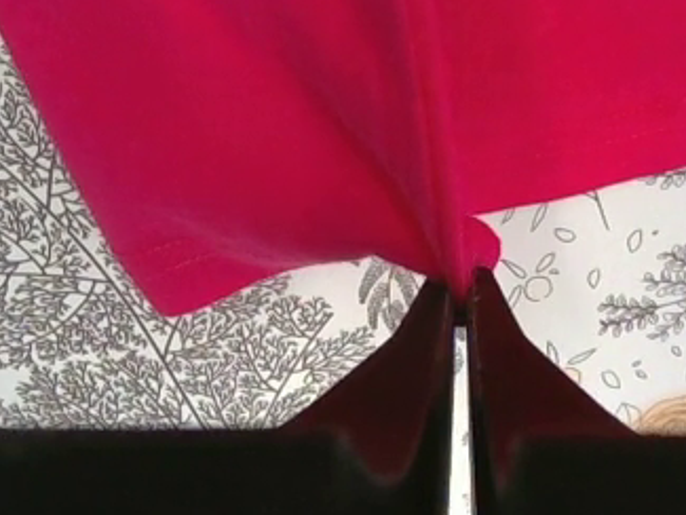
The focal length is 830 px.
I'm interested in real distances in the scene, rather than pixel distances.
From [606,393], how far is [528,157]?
0.090 metres

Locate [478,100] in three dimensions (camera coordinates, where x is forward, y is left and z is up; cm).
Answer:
(18.7, -3.1, 3.6)

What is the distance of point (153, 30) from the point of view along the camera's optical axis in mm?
169

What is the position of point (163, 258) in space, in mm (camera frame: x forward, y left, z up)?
(204, 41, 0)

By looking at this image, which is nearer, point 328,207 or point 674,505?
point 674,505

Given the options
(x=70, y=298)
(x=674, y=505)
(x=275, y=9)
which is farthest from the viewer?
(x=70, y=298)

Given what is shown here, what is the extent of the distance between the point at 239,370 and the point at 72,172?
0.229 ft

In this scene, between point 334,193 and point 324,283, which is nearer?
point 334,193

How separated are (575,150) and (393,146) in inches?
1.99

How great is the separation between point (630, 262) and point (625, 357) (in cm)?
3.5

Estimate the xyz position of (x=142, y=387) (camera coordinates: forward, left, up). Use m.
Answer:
(0.230, 0.051, -0.033)

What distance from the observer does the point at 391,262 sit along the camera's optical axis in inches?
7.64

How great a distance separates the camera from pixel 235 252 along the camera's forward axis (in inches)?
7.92

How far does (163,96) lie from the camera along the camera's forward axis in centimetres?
17.7

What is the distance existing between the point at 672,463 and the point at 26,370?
213mm

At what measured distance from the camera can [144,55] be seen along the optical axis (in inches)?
6.78

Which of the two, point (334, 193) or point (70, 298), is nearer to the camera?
point (334, 193)

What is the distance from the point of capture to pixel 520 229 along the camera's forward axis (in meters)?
0.211

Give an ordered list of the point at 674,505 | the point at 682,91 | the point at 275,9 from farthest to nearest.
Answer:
1. the point at 682,91
2. the point at 275,9
3. the point at 674,505

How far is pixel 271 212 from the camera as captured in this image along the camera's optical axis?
187 mm

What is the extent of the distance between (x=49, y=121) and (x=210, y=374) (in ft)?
0.262

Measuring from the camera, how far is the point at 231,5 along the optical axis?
166 mm

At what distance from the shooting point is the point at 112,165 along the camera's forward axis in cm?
18.7
